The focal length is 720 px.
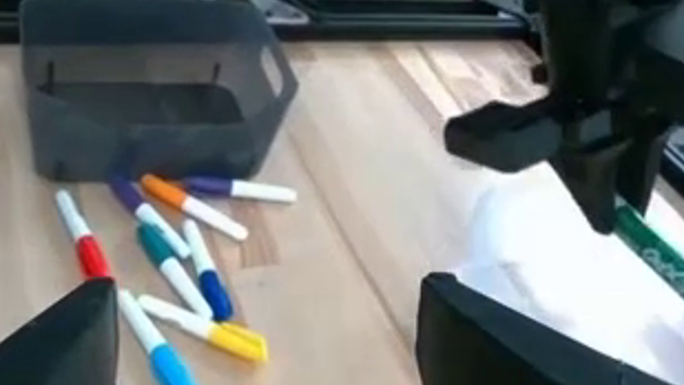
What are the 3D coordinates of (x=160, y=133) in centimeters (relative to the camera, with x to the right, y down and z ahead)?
(-12.7, -4.1, 49.2)

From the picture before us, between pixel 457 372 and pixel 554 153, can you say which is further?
pixel 554 153

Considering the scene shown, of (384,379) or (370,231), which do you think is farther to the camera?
(370,231)

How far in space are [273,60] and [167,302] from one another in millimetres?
214

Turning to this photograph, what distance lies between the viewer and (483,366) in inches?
3.55

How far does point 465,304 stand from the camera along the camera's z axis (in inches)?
3.90

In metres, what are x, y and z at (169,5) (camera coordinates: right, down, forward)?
(-0.141, -0.153, 0.572)

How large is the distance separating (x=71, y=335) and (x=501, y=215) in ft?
1.84

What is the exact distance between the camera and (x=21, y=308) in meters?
0.41

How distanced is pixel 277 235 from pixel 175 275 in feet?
0.30

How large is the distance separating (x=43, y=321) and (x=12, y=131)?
49.4cm

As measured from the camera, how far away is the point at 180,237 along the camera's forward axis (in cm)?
49.6

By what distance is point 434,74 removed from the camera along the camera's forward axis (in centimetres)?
76.2

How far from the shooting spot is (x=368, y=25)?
0.77 m

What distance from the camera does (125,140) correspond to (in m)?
0.48

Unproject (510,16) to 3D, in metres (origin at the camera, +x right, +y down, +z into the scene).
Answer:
(0.186, -0.201, 0.864)

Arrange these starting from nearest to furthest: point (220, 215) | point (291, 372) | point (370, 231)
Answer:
point (291, 372) → point (220, 215) → point (370, 231)

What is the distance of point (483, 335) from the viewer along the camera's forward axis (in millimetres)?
90

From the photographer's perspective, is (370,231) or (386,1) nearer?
(370,231)

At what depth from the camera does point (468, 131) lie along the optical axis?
398 mm

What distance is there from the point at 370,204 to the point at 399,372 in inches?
6.08

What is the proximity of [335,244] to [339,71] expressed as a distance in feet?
0.77

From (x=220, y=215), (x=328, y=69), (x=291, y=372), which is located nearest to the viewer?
(x=291, y=372)
